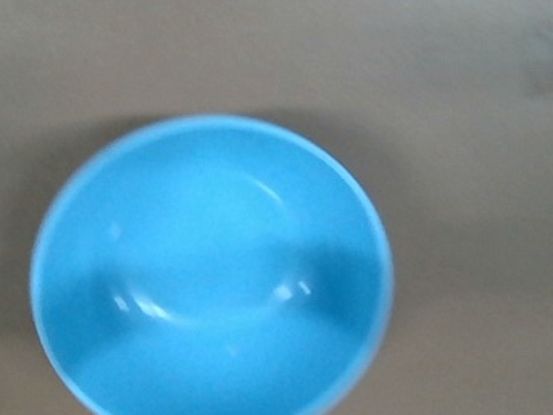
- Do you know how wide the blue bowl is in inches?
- 5.2 in
